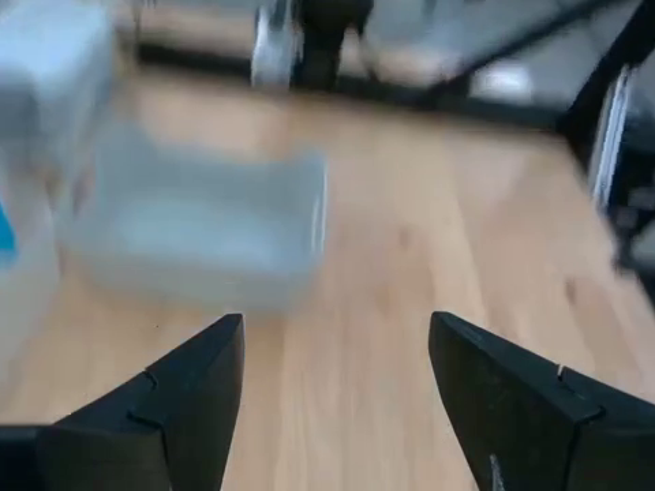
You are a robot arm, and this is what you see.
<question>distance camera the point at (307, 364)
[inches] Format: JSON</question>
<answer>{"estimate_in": 13.7}</answer>
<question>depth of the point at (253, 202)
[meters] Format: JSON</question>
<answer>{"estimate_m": 0.438}</answer>
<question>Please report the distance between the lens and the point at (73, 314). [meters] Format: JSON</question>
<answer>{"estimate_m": 0.330}</answer>
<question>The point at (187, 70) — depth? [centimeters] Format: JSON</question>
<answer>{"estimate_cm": 55.4}</answer>
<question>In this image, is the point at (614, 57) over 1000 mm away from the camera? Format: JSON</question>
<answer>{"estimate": false}</answer>
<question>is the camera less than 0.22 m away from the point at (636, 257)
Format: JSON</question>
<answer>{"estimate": false}</answer>
